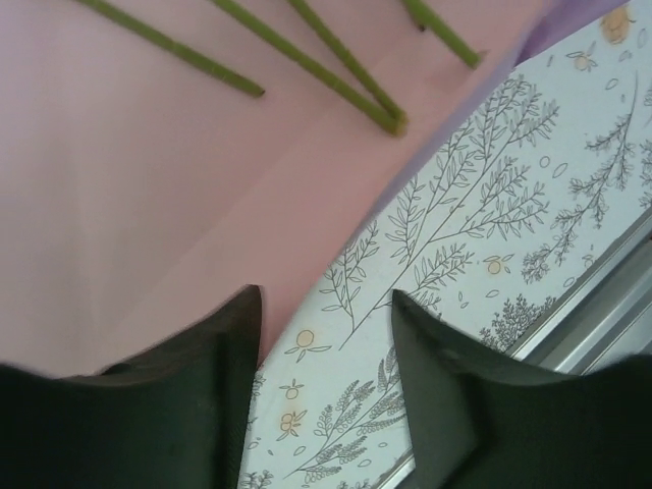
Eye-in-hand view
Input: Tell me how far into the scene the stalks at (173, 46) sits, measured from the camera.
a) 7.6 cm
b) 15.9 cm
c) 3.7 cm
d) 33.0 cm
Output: b) 15.9 cm
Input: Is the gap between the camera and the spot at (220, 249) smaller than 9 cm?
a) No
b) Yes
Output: a) No
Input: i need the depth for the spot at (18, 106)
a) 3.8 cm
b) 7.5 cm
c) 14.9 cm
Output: c) 14.9 cm
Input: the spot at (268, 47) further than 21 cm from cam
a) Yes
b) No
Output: b) No
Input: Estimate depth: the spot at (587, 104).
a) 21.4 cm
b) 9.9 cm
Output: a) 21.4 cm
